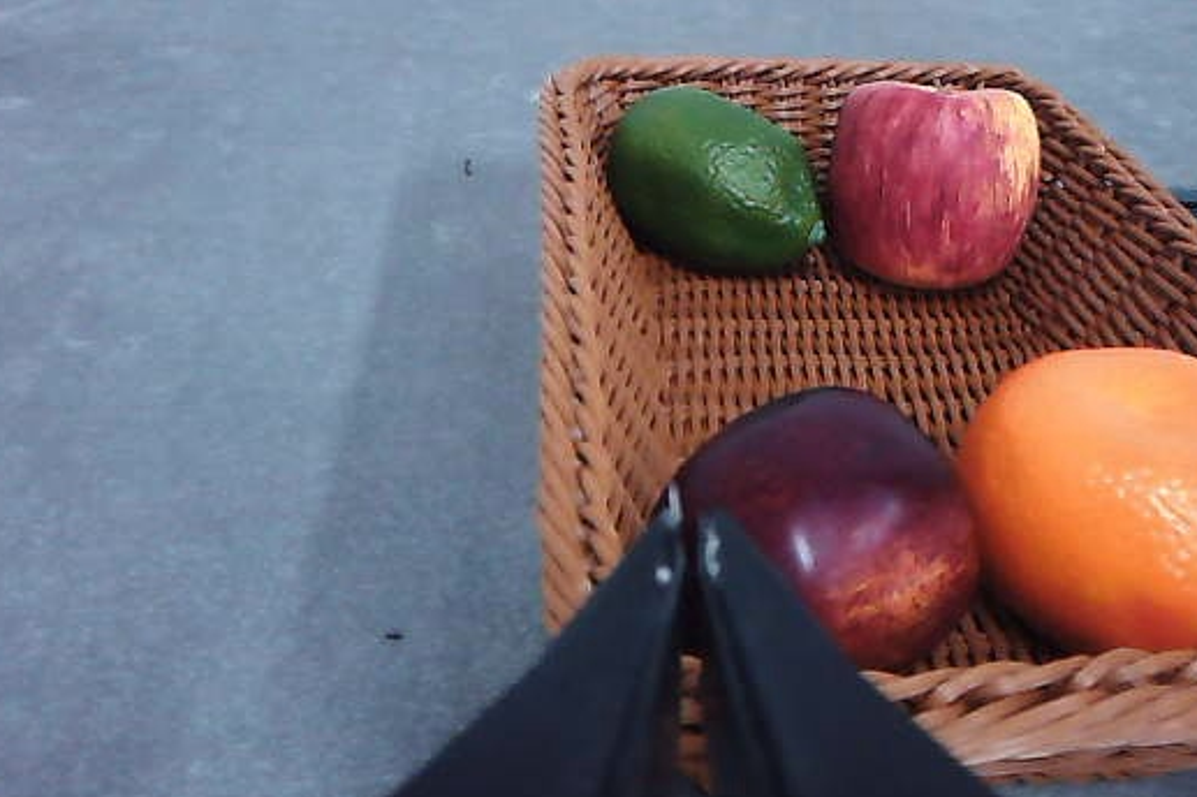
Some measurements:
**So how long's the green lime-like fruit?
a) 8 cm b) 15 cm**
a) 8 cm

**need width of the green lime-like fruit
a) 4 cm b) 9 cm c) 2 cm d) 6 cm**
d) 6 cm

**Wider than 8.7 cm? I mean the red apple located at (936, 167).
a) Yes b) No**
b) No

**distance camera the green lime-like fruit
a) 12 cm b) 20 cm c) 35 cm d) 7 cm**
c) 35 cm

